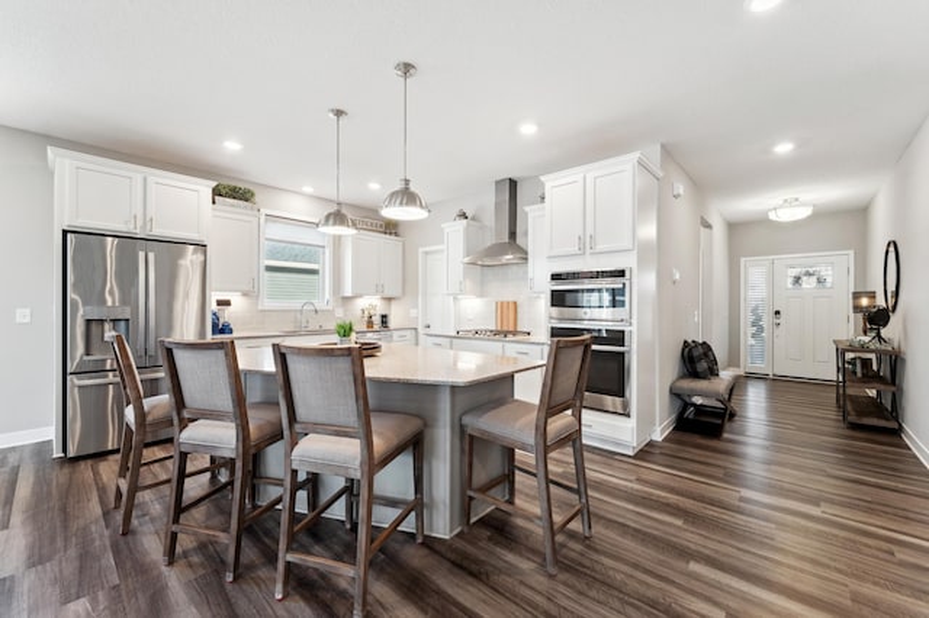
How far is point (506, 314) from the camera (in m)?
5.297
